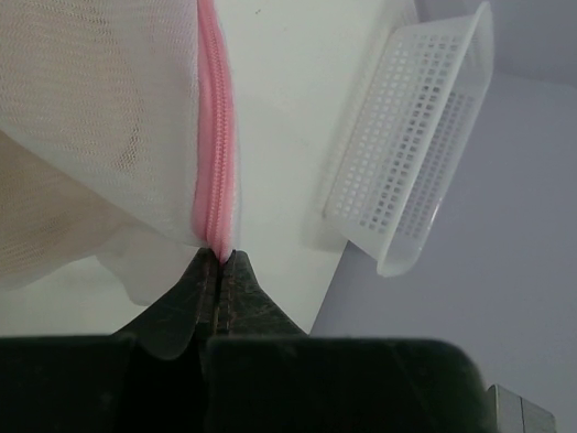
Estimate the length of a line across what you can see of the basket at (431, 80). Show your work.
Real size ≈ 29.3 cm
Edge pixels: (364, 250), (456, 18)
Apparent size = √((456 − 364)² + (250 − 18)²) = 250 px
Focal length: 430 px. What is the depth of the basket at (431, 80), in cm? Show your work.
Depth = focal length × real size ÷ apparent size = 430 × 29.3 ÷ 250 = 50.4 cm
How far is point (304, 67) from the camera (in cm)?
42.0
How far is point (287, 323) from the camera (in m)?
0.08
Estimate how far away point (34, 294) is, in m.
0.26
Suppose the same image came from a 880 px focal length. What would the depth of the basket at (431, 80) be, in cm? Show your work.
Depth = focal length × real size ÷ apparent size = 880 × 29.3 ÷ 250 = 103.1 cm
